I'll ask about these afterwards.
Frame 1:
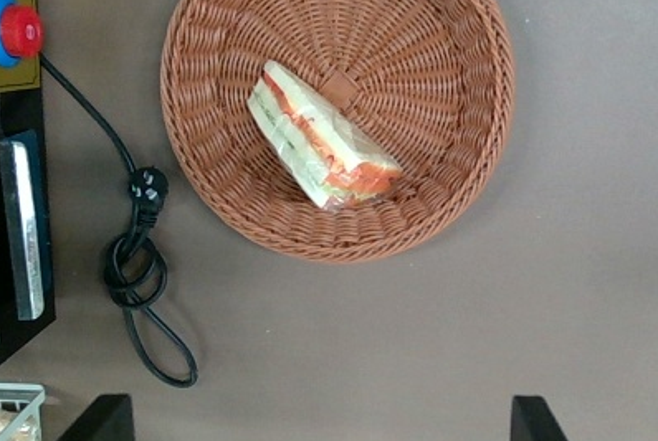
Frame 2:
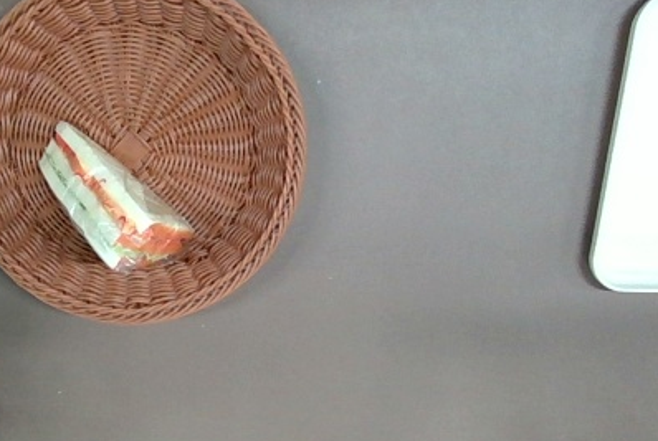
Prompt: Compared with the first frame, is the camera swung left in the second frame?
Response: no

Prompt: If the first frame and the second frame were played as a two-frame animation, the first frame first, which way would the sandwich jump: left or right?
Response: left

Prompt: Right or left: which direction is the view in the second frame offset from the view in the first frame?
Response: right

